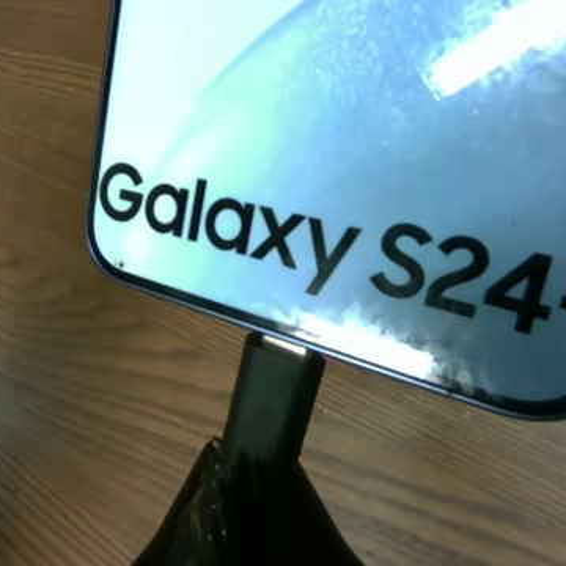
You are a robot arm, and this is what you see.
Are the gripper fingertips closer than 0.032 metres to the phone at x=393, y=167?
no
